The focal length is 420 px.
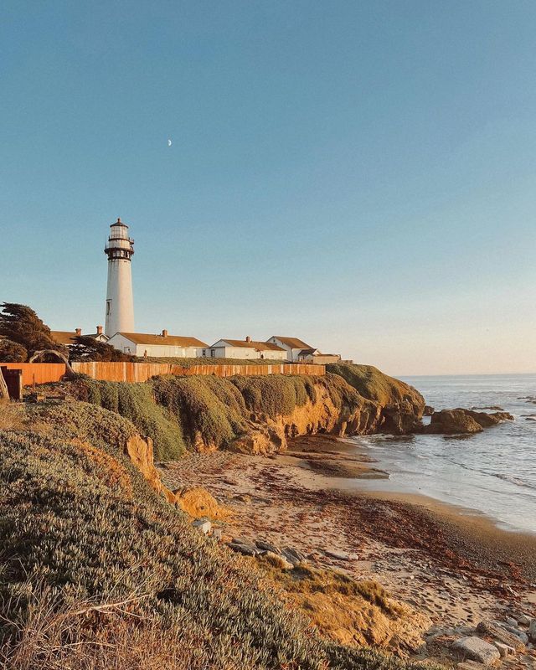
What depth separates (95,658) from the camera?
2990 millimetres

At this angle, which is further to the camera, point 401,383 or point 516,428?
point 401,383

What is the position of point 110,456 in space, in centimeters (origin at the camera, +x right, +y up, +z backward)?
(-445, -343, -1185)

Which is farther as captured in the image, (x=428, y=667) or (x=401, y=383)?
(x=401, y=383)

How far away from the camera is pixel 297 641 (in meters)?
4.54

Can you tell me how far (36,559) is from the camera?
4.38 metres

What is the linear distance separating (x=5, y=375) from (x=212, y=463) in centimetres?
1094

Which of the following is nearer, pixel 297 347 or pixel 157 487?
pixel 157 487

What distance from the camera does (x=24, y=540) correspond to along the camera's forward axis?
482 cm

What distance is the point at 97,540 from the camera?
495cm

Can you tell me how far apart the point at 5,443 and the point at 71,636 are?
739cm

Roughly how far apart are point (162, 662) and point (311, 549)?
367 inches

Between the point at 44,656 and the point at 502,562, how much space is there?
13.8m

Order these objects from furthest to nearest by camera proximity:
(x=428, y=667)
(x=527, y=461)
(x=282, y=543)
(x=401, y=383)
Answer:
(x=401, y=383) → (x=527, y=461) → (x=282, y=543) → (x=428, y=667)

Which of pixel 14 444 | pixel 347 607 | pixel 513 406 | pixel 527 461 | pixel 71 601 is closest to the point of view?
pixel 71 601

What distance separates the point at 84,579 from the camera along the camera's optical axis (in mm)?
4109

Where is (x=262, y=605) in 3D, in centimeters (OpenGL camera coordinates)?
(-7, -325, -502)

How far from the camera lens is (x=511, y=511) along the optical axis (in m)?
17.6

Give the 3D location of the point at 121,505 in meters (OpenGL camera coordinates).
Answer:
(-2.26, -2.64, -6.47)

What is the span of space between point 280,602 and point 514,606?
7.59m

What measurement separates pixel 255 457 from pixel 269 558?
17.5 m

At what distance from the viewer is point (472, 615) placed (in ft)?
29.5

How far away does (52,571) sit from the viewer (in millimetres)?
4203
